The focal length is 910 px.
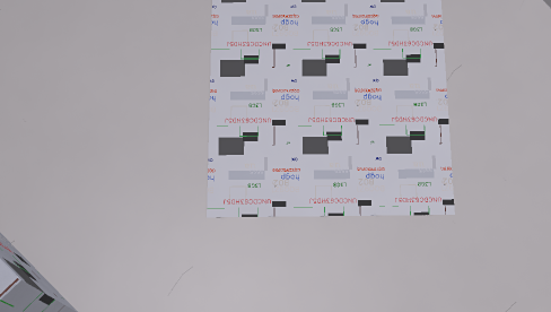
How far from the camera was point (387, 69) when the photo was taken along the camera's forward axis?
80.7 centimetres

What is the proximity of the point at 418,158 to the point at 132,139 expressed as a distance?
24.7cm

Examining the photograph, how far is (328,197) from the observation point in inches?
30.45

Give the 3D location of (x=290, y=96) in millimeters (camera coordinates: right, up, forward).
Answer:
(13, 52, 801)

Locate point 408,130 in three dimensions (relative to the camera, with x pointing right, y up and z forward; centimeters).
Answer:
(11.6, 2.2, 78.9)

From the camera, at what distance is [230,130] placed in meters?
0.793

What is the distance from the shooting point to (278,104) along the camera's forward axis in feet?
2.622

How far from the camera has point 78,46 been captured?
820 mm

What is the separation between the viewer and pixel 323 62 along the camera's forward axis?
2.657 feet

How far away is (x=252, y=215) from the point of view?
771 millimetres

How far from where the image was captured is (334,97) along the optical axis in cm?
80.0

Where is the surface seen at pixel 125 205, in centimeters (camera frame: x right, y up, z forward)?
(-12.6, -4.1, 77.6)

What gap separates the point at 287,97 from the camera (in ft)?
2.628
